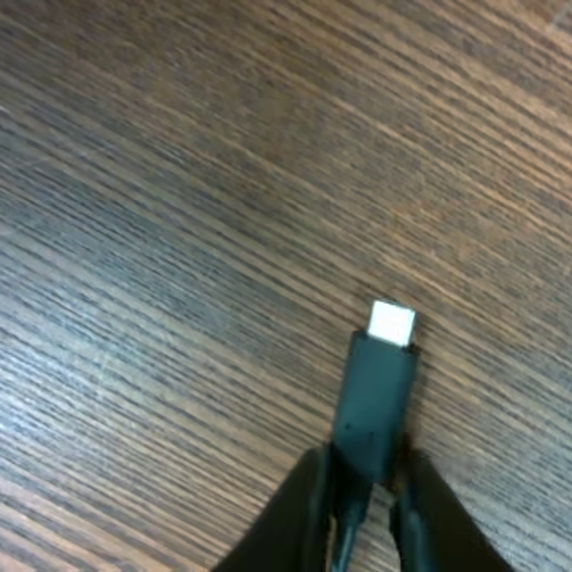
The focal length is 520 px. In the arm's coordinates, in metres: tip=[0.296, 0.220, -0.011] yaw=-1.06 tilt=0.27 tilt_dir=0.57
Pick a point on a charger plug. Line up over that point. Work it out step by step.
Charger plug: pixel (378, 396)
Going straight down, the gripper lands at: (364, 473)
Gap right in the picture ≈ 0.003 m
Gap up in the picture ≈ 0.016 m
Picture right, in the arm's axes = (cos(yaw), sin(yaw)) = (cos(-1.06), sin(-1.06)) = (0.489, -0.872)
Picture up, in the arm's axes = (-sin(yaw), cos(yaw)) = (0.872, 0.489)
Move = gap right × picture right + gap up × picture up = 0.003 × (0.489, -0.872) + 0.016 × (0.872, 0.489) = (0.015, 0.005) m
New position = tip + move = (0.296, 0.220) + (0.015, 0.005) = (0.311, 0.225) m
Distance to move = √(0.015² + 0.005²) = 0.016 m
Already lined up (within 0.02 m)? 0.016 < 0.02, so yes
